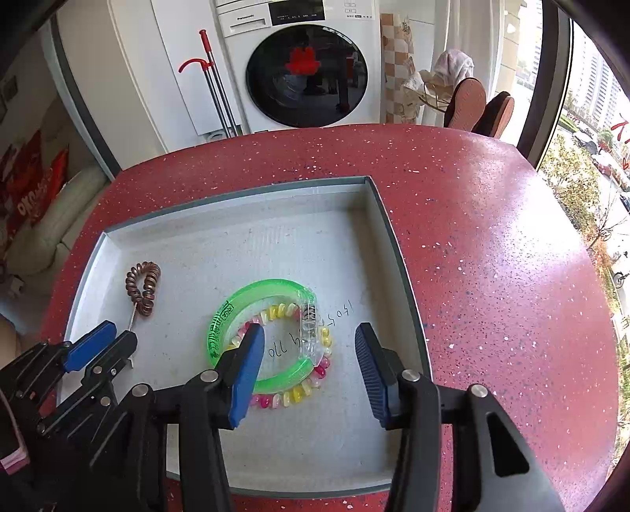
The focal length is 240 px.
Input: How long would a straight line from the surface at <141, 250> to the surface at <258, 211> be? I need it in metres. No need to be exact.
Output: The distance is about 0.14 m.
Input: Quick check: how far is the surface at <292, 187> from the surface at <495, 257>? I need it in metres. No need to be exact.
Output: Straight line: 0.19 m.
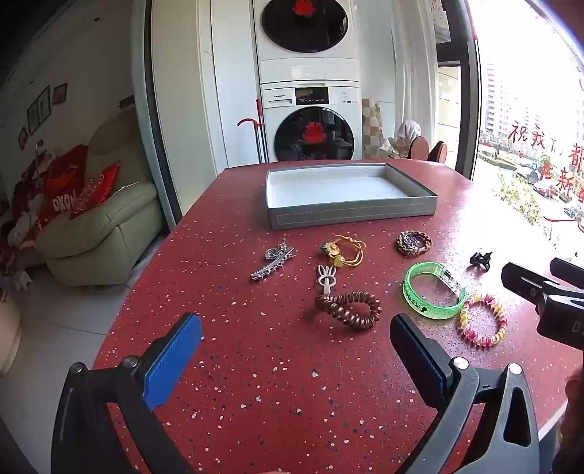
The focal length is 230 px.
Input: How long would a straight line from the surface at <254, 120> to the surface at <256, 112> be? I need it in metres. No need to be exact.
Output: The distance is about 0.23 m.
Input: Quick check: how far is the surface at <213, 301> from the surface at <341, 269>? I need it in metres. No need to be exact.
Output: Straight line: 0.15 m.
